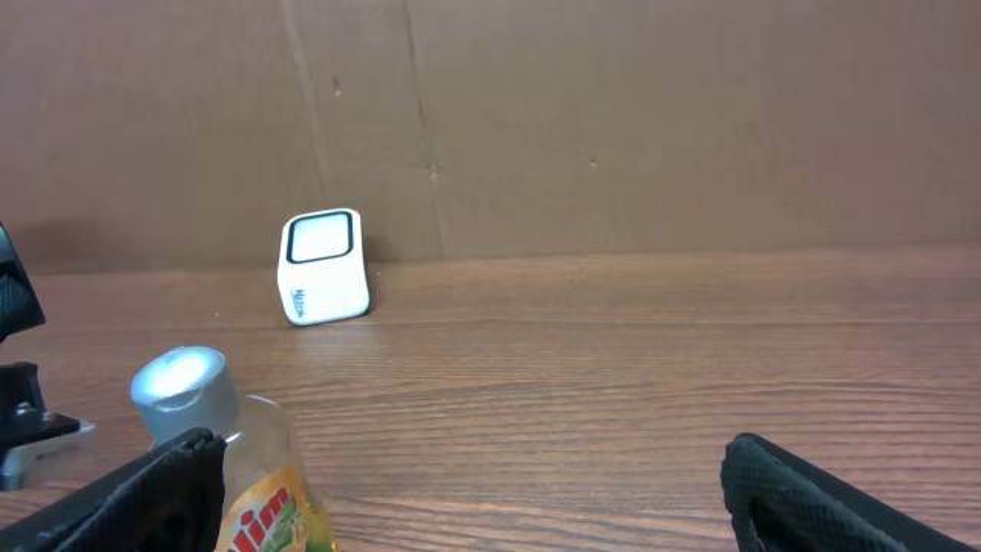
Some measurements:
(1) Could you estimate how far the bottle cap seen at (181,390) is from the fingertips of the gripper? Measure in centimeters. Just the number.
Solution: 14.1
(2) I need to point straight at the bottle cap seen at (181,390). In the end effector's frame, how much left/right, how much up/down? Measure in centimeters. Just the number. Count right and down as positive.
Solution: (-11.2, 4.3)
